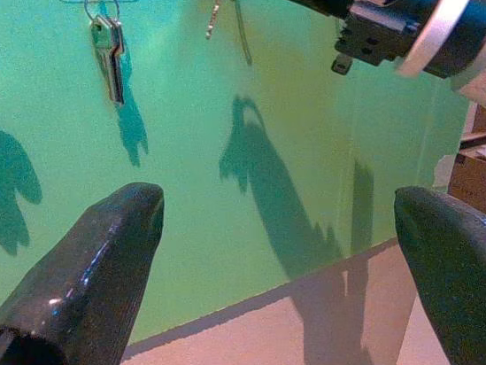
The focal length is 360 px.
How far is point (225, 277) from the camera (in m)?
0.346
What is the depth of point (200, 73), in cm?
25.4
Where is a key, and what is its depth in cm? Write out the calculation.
Location: (106, 29)
Opposite edges: (104, 16), (115, 102)
Size in the image = sqrt((115 - 104)^2 + (102 - 16)^2) = 87 px
Physical size: about 4.8 cm
Distance = focal length * physical size / size in the image = 360 * 4.8 / 87 = 19.9 cm
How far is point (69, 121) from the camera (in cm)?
22.2
